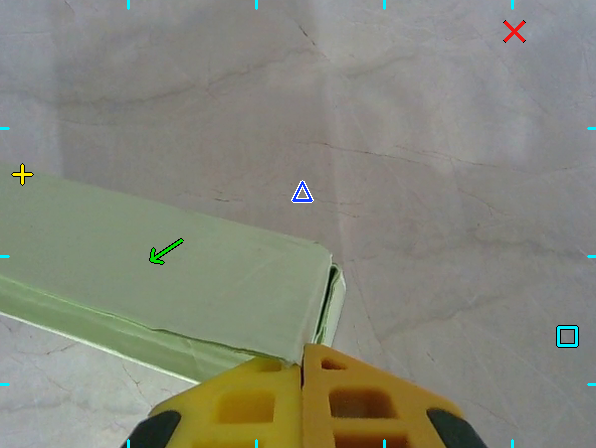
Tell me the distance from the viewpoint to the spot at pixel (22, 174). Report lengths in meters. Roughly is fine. 0.13 meters
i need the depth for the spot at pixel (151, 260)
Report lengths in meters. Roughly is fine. 0.10 meters
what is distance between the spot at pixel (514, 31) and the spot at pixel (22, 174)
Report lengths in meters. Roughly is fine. 0.25 meters
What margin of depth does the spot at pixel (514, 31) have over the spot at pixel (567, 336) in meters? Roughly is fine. 0.03 meters
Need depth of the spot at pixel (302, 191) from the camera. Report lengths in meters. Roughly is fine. 0.22 meters
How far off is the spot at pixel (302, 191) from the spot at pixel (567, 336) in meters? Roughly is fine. 0.15 meters
